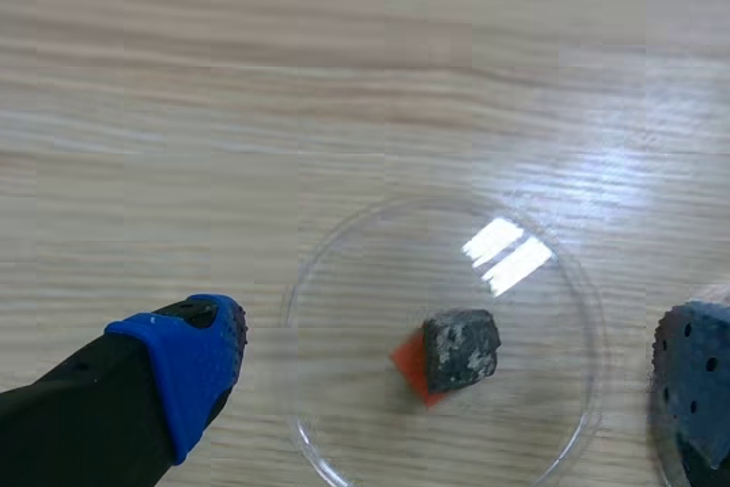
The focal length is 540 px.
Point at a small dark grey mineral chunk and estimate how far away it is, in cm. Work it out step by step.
Location: (461, 339)
Opposite edges: (459, 311), (466, 387)
Size in pixels = √((466 − 459)² + (387 − 311)²) = 76 px
True size ≈ 2.0 cm
Depth = focal length × true size ÷ size in pixels = 540 × 2.0 ÷ 76 = 14.2 cm
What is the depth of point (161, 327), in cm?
9.0
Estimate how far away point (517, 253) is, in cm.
16.7
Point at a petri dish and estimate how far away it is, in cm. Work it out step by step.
Location: (464, 459)
Opposite edges: (286, 361), (605, 361)
Size in pixels = 605 − 286 = 319 px
True size ≈ 9.7 cm
Depth = focal length × true size ÷ size in pixels = 540 × 9.7 ÷ 319 = 16.4 cm
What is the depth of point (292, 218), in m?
0.166
